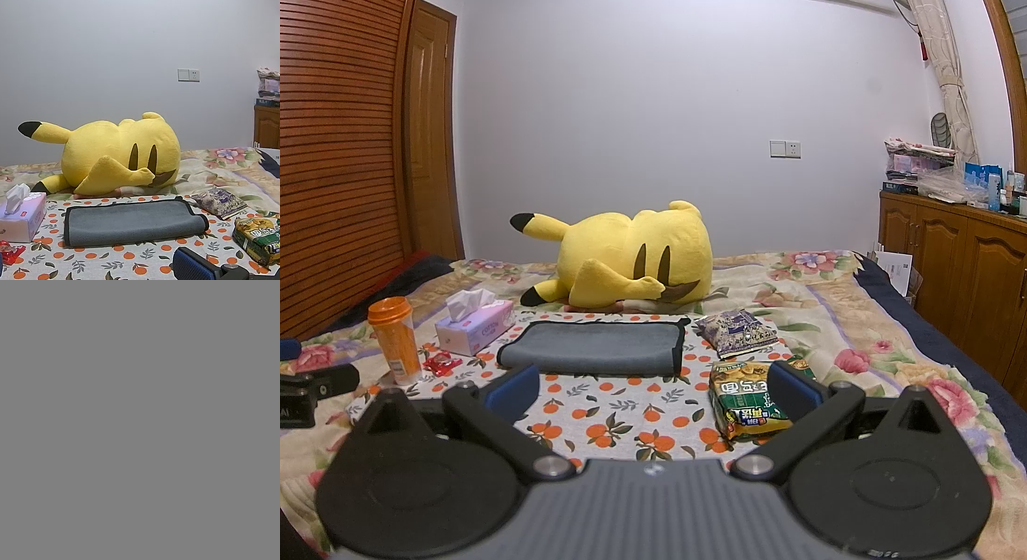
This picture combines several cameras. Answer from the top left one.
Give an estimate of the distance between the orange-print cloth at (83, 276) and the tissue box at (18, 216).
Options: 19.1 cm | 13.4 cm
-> 19.1 cm
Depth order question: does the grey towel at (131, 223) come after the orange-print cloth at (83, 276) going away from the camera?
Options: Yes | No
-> Yes
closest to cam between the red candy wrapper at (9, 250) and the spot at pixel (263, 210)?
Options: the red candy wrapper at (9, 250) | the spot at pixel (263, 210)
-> the red candy wrapper at (9, 250)
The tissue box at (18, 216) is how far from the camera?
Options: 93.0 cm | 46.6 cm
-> 46.6 cm
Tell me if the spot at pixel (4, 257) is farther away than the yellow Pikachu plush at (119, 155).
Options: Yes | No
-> No
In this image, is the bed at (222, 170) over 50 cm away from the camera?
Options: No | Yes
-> Yes
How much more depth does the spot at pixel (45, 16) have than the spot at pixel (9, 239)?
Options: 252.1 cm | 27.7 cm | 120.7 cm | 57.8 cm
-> 120.7 cm
